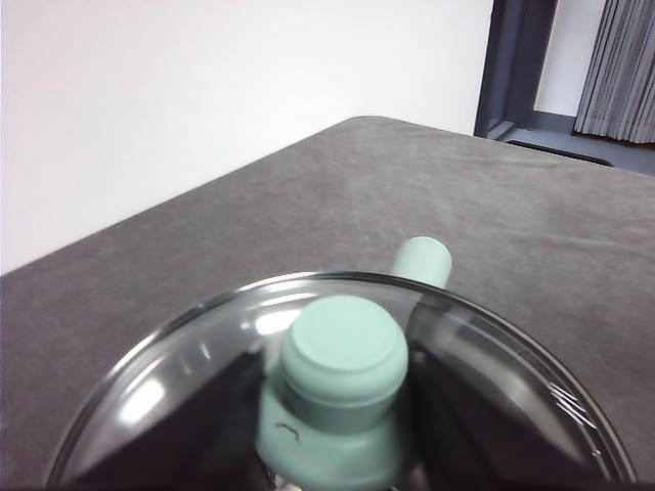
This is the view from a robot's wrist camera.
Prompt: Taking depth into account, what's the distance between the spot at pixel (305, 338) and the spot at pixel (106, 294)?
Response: 14.3 in

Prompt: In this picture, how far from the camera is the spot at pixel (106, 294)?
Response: 16.3 in

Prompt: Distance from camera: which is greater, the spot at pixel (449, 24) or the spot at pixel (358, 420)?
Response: The spot at pixel (449, 24)

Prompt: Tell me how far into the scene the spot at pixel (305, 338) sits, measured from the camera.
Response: 4.3 in

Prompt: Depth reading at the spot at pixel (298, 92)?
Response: 27.3 in

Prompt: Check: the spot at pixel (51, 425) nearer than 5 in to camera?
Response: No

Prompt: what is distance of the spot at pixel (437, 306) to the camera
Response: 6.8 in

